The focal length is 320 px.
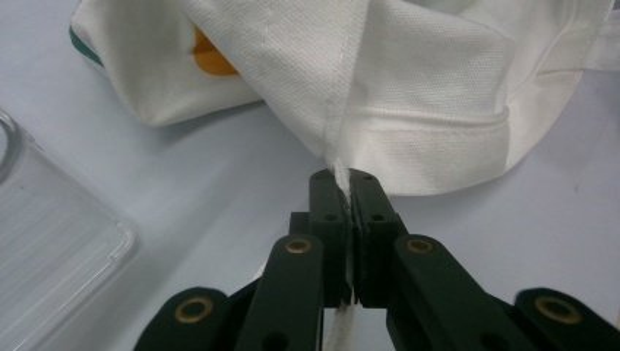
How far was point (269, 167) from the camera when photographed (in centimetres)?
15.7

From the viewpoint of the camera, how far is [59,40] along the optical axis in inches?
6.56

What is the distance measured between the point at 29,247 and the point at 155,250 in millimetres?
47

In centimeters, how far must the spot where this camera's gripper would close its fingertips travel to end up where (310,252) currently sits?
4.6

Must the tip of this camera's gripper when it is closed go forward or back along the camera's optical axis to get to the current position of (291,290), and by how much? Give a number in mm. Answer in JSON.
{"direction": "back", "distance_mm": 56}

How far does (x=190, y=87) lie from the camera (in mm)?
163

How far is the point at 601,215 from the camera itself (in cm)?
18.1

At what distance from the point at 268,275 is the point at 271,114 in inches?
4.77

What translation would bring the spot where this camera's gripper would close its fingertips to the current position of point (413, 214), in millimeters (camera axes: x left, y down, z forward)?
(-42, 12, 46)

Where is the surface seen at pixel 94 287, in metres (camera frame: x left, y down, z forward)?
(0.085, 0.044, 0.123)

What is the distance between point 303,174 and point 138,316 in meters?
0.092

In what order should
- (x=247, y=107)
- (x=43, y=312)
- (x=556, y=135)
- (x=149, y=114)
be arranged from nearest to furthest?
(x=43, y=312) → (x=149, y=114) → (x=247, y=107) → (x=556, y=135)

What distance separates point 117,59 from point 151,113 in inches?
1.03

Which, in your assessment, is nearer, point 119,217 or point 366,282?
point 366,282

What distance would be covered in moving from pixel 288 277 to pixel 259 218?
0.285ft

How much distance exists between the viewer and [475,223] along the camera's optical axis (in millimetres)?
164

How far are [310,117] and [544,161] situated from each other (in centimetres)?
16.9

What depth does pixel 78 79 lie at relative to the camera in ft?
0.522

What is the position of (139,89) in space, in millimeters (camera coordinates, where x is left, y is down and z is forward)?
(80, -40, 148)

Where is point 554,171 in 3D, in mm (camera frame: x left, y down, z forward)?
(-146, -2, 188)

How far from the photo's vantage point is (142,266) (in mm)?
129

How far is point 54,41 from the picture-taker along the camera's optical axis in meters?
0.166

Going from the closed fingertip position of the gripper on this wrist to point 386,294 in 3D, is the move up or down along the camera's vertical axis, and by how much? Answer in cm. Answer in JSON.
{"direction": "down", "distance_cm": 2.2}

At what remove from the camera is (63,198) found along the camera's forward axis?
134 mm

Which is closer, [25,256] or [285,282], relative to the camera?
[285,282]

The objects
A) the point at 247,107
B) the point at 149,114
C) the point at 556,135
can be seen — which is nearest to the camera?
the point at 149,114

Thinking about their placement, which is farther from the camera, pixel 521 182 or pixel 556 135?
pixel 556 135
